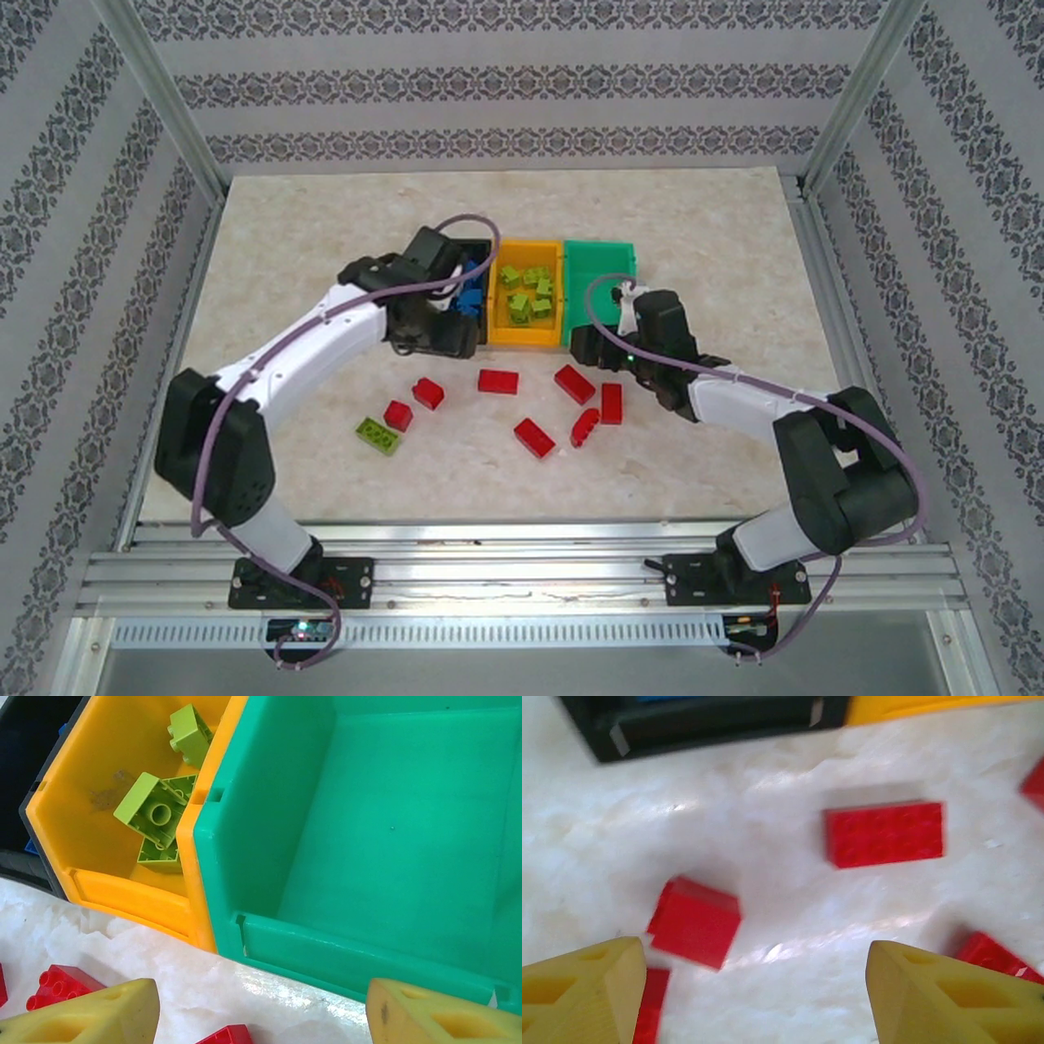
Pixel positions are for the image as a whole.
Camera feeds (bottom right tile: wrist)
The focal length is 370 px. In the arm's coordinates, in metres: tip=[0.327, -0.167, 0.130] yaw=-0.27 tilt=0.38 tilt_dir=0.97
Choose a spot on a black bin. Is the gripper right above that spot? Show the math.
Black bin: at (713, 720)
Where the gripper would land: (729, 863)
Offset right in the image ~ -0.009 m
Offset up in the image ~ 0.074 m
Image right, in the arm's axes = (cos(yaw), sin(yaw)) = (cos(-0.27), sin(-0.27)) = (0.964, -0.267)
Image up, in the arm's axes = (-sin(yaw), cos(yaw)) = (0.267, 0.964)
Move = offset right * image right + offset up * image up = -0.009 * (0.964, -0.267) + 0.074 * (0.267, 0.964) = (0.011, 0.074) m
New position = tip + move = (0.327, -0.167) + (0.011, 0.074) = (0.338, -0.093) m
Length of the move = sqrt(0.011**2 + 0.074**2) = 0.075 m
Lined up (within 0.02 m)? 0.075 >= 0.02, so no
